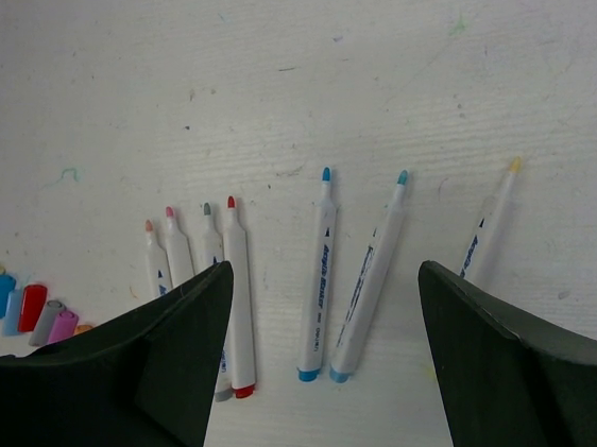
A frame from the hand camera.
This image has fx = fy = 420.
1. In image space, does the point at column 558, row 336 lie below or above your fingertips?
Below
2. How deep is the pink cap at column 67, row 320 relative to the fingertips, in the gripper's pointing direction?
Approx. 3.4 cm
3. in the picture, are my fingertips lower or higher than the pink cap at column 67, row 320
Higher
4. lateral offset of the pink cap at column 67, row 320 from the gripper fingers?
Left 17.2 cm
